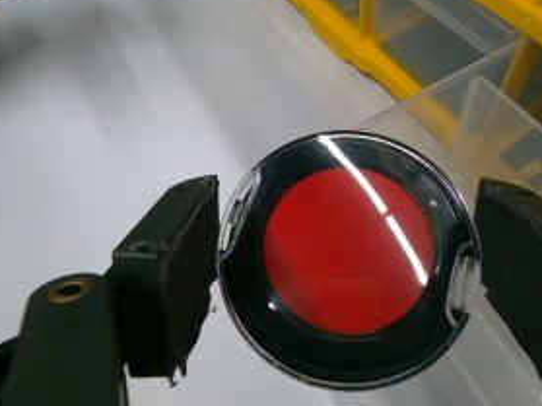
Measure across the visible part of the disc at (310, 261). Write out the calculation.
Real size ≈ 5.1 cm
Edges: (218, 261), (476, 261)
Apparent size = 476 − 218 = 258 px
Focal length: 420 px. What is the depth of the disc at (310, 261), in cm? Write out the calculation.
Distance = focal length × real size ÷ apparent size = 420 × 5.1 ÷ 258 = 8.3 cm
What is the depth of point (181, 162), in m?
0.299
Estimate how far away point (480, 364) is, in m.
0.209
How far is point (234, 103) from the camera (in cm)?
32.6
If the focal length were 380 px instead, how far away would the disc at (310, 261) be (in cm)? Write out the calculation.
Distance = focal length × real size ÷ apparent size = 380 × 5.1 ÷ 258 = 7.5 cm
